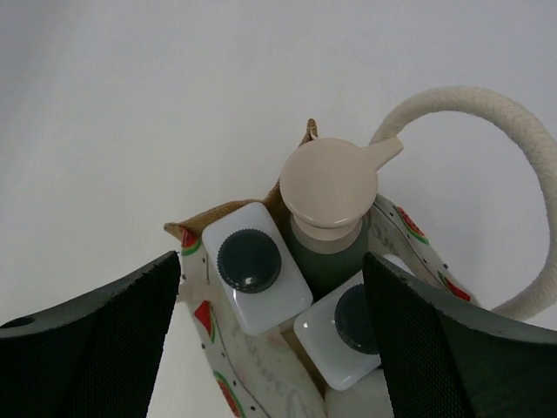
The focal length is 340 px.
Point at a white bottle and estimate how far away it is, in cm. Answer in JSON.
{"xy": [267, 292], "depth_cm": 19.7}
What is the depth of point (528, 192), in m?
0.354
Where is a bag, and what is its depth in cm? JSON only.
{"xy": [265, 374], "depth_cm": 25.2}
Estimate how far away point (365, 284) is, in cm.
14.8
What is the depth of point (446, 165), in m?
0.375
